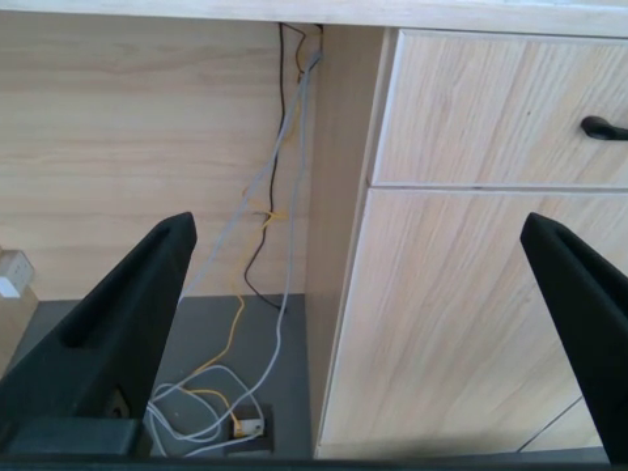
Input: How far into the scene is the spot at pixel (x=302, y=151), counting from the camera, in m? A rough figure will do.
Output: Roughly 0.86 metres from the viewpoint.
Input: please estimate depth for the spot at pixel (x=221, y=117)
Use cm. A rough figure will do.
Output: Looks like 81 centimetres.
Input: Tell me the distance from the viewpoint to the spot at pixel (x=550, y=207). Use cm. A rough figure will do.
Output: Its depth is about 39 centimetres.
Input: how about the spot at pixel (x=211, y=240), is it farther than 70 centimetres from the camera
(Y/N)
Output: Y
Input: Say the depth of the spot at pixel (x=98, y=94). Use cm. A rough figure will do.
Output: 78 centimetres from the camera.
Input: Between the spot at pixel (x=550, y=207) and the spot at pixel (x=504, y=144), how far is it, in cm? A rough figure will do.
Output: ~10 centimetres
